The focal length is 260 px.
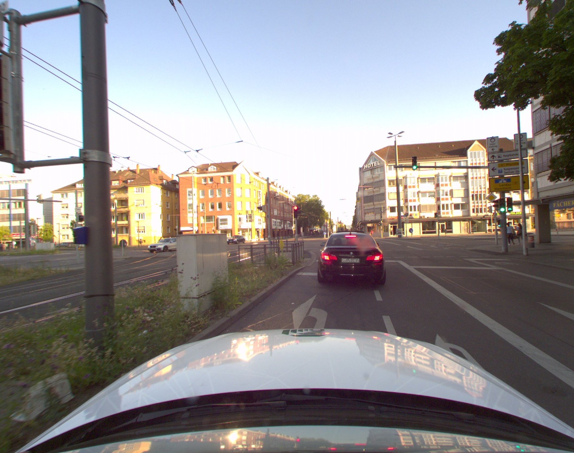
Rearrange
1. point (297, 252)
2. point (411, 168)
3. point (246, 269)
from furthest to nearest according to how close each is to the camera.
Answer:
point (411, 168), point (297, 252), point (246, 269)

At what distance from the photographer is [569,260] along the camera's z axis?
400 inches

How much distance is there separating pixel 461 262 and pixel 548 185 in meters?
13.0

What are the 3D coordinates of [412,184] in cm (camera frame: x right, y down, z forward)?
(2742, -905, 5581)

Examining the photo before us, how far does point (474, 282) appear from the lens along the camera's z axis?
6.98 m

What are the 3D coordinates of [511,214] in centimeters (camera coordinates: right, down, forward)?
(4624, -242, 5152)

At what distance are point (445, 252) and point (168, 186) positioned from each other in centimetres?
7445

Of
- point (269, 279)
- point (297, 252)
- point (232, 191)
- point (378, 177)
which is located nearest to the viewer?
point (269, 279)

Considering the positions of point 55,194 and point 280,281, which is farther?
point 55,194

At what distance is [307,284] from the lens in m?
7.40

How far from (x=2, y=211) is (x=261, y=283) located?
342 feet

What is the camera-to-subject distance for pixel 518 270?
907cm

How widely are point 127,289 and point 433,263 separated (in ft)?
38.2

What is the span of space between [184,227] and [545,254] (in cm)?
6433

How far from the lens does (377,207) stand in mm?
58730

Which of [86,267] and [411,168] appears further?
[411,168]

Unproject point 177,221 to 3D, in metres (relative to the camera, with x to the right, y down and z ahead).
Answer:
(-26.79, -1.13, 65.76)

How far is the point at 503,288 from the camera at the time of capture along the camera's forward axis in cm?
627

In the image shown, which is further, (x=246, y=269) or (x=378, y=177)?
(x=378, y=177)

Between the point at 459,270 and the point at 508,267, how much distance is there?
7.81ft

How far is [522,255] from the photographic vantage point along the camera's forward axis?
42.2 feet

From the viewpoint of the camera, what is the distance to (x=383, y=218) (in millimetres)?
57551

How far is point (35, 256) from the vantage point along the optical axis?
1252 inches
